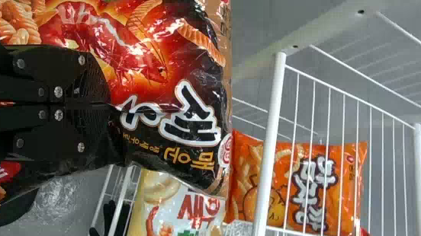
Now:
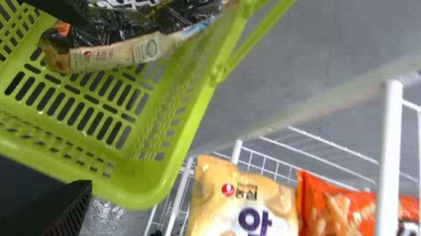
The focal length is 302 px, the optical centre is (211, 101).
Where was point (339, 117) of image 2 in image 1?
hidden
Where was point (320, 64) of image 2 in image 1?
[258, 47]
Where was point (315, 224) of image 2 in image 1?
[241, 168]
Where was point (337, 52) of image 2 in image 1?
[273, 37]
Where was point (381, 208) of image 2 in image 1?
[268, 132]
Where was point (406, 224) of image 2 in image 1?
[304, 162]
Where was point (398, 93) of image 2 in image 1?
[282, 60]
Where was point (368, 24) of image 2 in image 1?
[300, 12]
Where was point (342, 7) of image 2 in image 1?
out of view
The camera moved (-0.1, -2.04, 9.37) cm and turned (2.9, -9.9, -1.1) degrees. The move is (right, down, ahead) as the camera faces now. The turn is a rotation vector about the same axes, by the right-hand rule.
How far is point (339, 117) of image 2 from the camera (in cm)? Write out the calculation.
Same point in image 1: hidden, so can't triangulate
Depth ≈ 141.5 cm
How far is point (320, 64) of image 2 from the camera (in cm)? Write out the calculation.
Same point in image 1: (258, 47)
Lens distortion: small
With the camera's turn undone = (258, 47) rotated by (-2.9, 9.9, 1.1) degrees = (314, 62)
Shift in x = 314 − 320 = -6 px, too small to triangulate
Depth ≈ 145.7 cm
